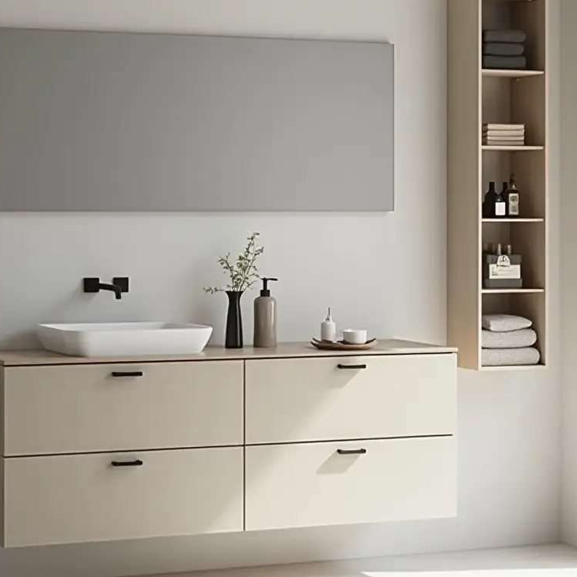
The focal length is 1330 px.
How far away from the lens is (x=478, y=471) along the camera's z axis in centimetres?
529

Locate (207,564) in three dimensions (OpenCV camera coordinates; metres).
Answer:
(-0.30, 1.01, 4.89)

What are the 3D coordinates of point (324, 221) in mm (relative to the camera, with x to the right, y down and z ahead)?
(137, -253, 5033)

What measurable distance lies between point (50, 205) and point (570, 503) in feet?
7.84

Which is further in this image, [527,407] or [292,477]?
[527,407]

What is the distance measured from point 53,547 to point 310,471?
37.8 inches

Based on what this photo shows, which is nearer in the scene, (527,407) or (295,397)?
(295,397)

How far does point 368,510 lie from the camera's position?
4.63 meters

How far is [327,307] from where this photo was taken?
504 cm

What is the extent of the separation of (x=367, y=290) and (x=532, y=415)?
2.91 feet

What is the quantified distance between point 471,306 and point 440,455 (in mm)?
631

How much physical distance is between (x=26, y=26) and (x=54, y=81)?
21 cm

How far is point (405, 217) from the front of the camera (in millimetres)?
5148

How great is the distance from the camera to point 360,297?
509 cm

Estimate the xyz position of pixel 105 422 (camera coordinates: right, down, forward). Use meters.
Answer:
(-0.59, 0.43, 4.28)

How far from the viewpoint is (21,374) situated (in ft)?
13.7

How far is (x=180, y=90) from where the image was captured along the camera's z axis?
478 cm

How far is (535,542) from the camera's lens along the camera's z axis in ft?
17.6

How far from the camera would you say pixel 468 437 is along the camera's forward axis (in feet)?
17.3

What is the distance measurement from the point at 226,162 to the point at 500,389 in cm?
145

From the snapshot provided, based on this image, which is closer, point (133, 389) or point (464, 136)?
point (133, 389)
